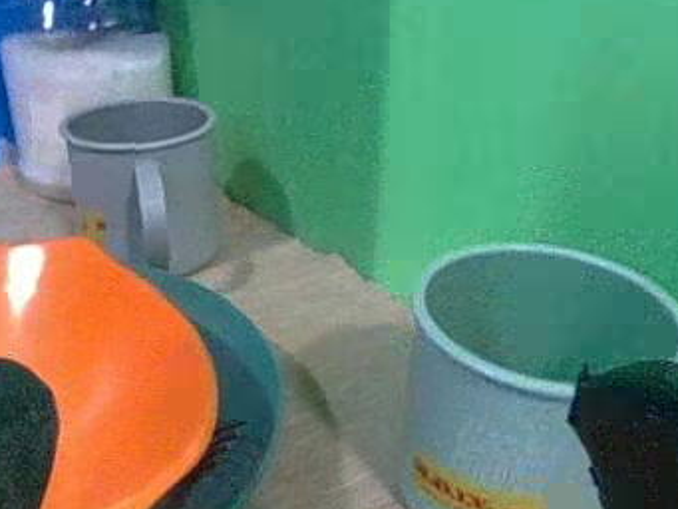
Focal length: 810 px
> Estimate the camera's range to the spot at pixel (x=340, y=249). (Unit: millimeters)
Approximately 443mm.
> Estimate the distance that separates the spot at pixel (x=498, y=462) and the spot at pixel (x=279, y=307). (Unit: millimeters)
Approximately 186mm.
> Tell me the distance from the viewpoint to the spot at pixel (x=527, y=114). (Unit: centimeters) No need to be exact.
Approximately 33cm.
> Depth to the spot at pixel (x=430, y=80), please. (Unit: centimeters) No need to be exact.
Approximately 36cm.
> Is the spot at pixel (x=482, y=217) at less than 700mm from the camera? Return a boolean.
True
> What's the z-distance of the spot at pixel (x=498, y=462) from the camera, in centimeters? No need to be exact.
Approximately 24cm.
